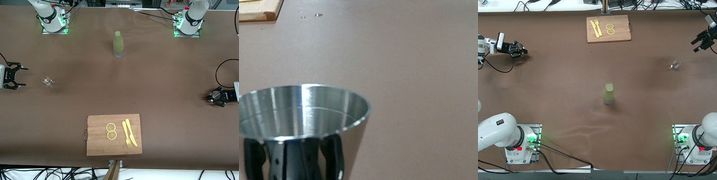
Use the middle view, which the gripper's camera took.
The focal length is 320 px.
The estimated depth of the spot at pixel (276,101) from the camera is 14 centimetres.
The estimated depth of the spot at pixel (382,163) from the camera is 26 centimetres.
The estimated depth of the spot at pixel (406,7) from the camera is 61 centimetres.
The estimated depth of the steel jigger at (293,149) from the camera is 9 centimetres.
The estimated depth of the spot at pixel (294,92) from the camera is 14 centimetres.
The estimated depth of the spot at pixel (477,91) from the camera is 36 centimetres.
